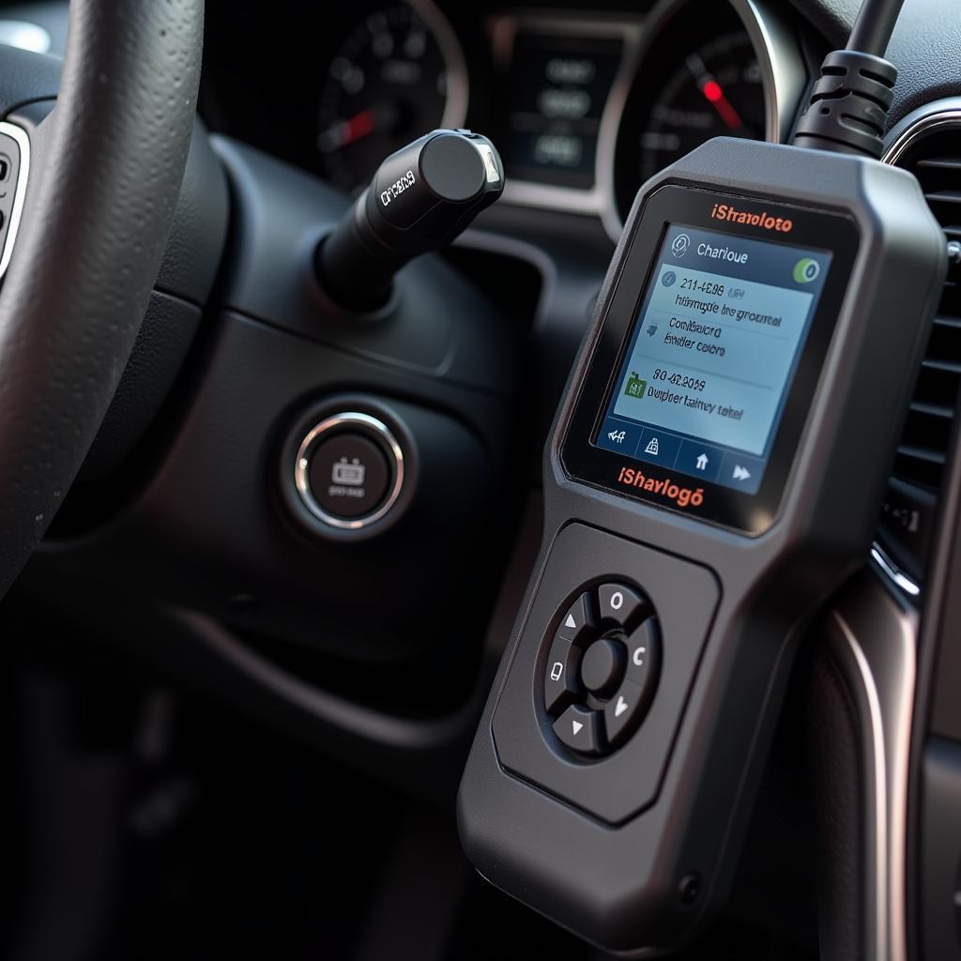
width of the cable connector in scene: 2.2 centimeters
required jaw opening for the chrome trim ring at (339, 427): 3.9 centimeters
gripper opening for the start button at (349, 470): 3.9 centimeters
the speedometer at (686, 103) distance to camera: 72.7 centimeters
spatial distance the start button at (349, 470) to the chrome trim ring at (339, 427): 1.5 centimeters
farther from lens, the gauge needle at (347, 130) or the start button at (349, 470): The gauge needle
